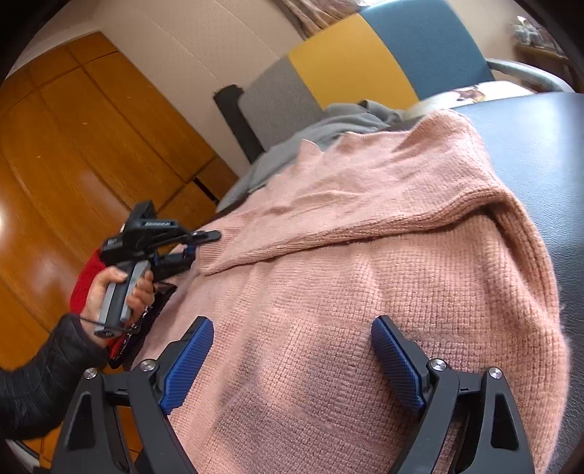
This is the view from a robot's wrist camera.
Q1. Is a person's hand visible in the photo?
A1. Yes, a person's hand is visible on the left side.

Q2. Not the pixel distance, the real one: how far is the pink knit sweater seen at (365, 255) from point (428, 257)?
A2. 4.5 centimetres

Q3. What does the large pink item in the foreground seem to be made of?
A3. Soft knitted fabric

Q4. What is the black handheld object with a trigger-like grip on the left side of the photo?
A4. It appears to be a hand-held gripper device.

